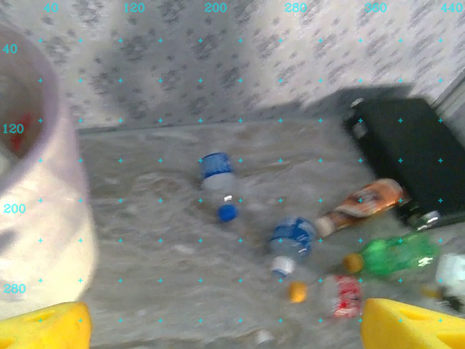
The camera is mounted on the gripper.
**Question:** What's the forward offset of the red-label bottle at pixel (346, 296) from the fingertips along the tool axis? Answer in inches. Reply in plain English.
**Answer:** Ignoring sideways offset, the red-label bottle at pixel (346, 296) is ahead of the fingertips along the tool axis by 11 in.

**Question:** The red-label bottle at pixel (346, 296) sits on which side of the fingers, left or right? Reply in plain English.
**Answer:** Relative to the end effector, the red-label bottle at pixel (346, 296) falls on the right.

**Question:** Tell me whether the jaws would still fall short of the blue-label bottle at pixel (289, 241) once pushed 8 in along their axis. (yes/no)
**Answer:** yes

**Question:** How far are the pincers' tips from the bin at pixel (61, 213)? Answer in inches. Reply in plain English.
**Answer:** The Euclidean distance from the gripper fingertips to the bin at pixel (61, 213) is 8 in.

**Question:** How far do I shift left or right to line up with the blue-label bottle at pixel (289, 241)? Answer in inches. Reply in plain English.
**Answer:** The side offset from the fingertips to the blue-label bottle at pixel (289, 241) works out to 4 in right.

